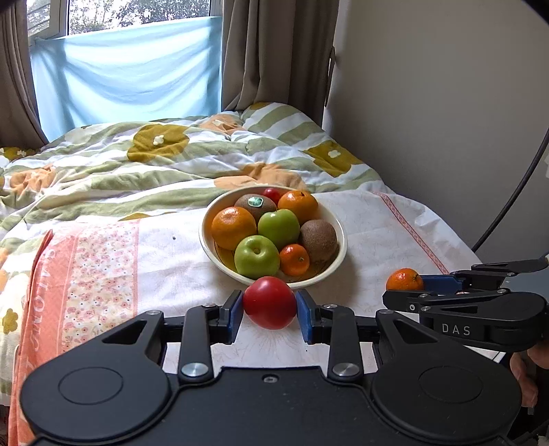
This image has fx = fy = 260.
(1) Should the photographer's focus distance for the red tomato seen at <267, 301> be set farther or nearer compared with that for the orange seen at <233, 223>?
a. nearer b. farther
Solution: a
(2) If this photo were turned upside down, which would then appear lower in it: the red tomato seen at <267, 301> or the orange seen at <233, 223>?
a. the orange b. the red tomato
Solution: a
(3) By the rule that equal-sized things look smaller with distance, which of two equal-sized objects at these positions would seem largest, the green apple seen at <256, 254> or the red tomato seen at <267, 301>?
a. the green apple b. the red tomato
Solution: b
